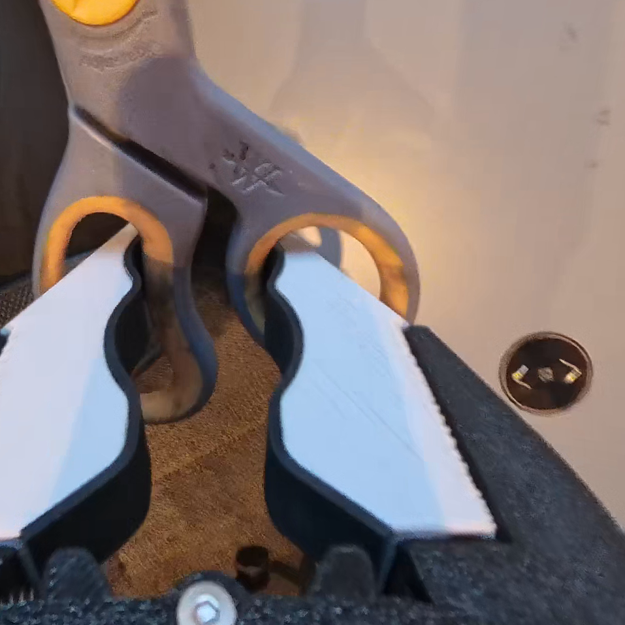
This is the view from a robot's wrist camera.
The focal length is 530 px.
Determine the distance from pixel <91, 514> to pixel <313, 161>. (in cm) 7.8 centimetres
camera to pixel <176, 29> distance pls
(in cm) 9.1 centimetres
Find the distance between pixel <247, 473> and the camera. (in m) 0.984 metres
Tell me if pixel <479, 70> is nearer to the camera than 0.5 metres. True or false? True
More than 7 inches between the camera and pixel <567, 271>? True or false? True
